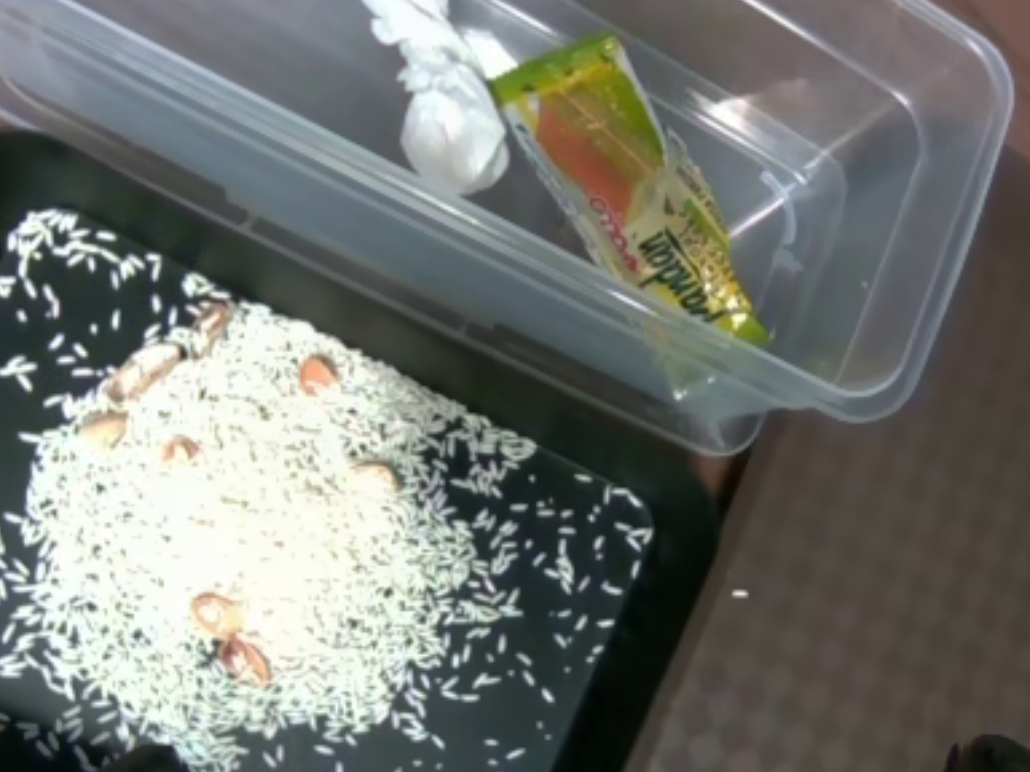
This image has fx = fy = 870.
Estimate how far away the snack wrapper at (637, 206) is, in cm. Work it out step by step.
True span: about 5.1 cm
Opposite edges: (583, 240), (697, 170)
Span in pixels = sqrt((697 - 583)^2 + (240 - 170)^2) = 134 px
Distance from the camera = focal length * true span / span in pixels = 870 * 5.1 / 134 = 33.1 cm
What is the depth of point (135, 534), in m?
0.290
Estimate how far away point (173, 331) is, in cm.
29.8
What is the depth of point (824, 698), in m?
0.349
